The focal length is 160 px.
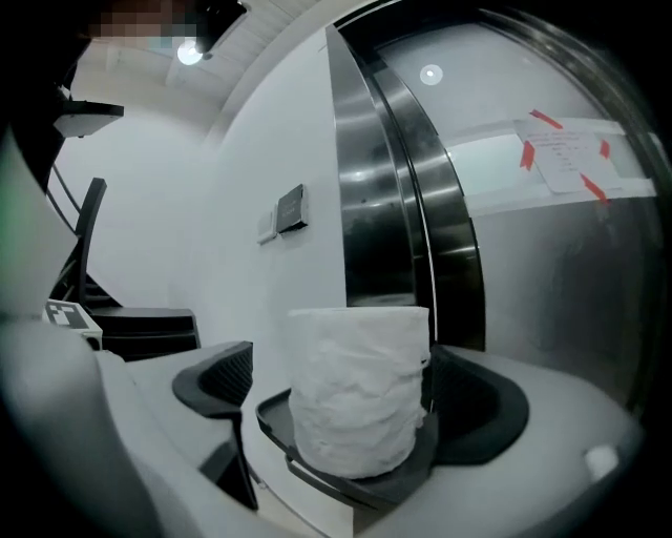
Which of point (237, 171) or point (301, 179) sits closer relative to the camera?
point (301, 179)

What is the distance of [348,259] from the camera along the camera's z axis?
176 mm

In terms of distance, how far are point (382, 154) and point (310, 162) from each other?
22.1 cm

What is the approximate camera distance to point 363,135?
7.01 inches

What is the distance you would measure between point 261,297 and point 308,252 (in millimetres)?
187

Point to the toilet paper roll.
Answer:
[358, 388]

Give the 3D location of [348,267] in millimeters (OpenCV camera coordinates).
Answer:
(12, -1, 175)

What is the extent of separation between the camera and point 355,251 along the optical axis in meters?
0.172

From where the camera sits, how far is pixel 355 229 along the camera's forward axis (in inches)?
6.84

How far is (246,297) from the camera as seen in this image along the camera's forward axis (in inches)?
16.44

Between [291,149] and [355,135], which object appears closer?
[355,135]

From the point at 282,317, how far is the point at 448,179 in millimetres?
484

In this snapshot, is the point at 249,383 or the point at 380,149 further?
the point at 380,149

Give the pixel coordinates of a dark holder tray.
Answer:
(312, 473)

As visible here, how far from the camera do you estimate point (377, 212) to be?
16.0 cm

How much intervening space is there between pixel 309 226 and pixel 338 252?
91mm

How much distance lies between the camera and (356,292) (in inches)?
6.53

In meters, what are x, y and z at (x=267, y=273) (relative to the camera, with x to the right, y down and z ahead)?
(-0.169, 0.014, 0.364)

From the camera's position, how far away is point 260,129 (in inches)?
21.33
